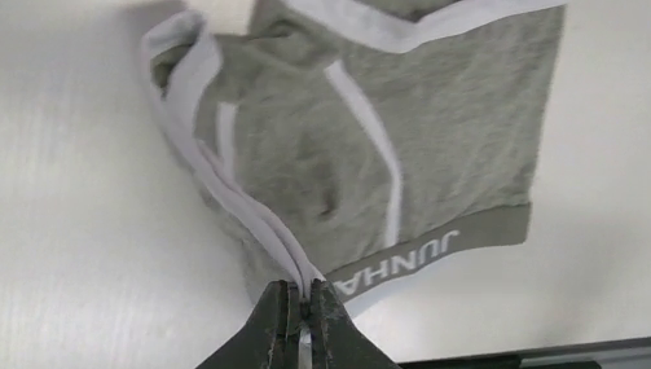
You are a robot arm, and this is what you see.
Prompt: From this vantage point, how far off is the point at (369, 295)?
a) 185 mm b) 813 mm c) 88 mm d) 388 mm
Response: d) 388 mm

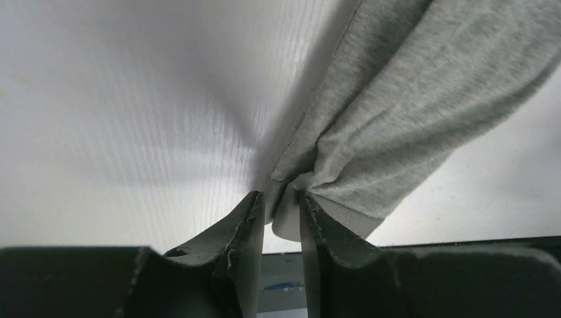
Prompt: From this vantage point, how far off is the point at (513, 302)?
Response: 30 mm

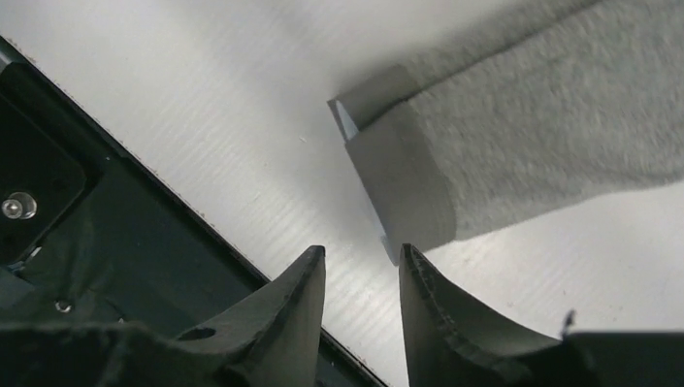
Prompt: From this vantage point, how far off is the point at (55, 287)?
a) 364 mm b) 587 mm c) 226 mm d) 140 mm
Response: c) 226 mm

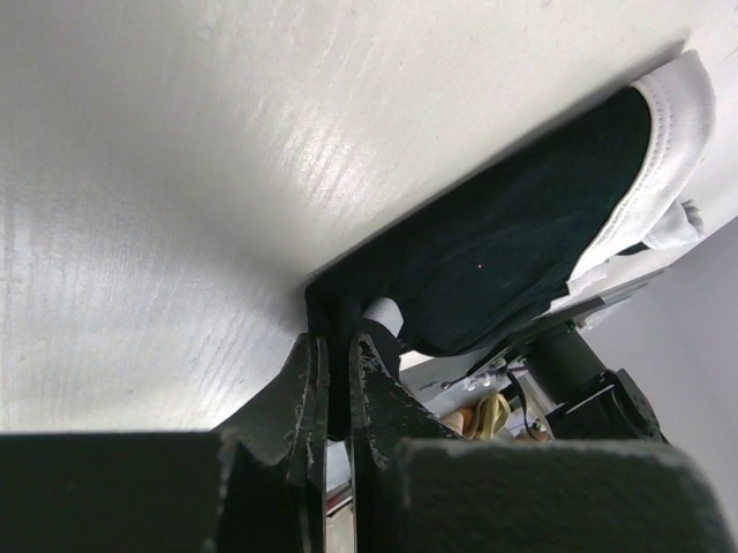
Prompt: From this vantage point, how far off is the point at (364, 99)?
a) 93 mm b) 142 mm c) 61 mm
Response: a) 93 mm

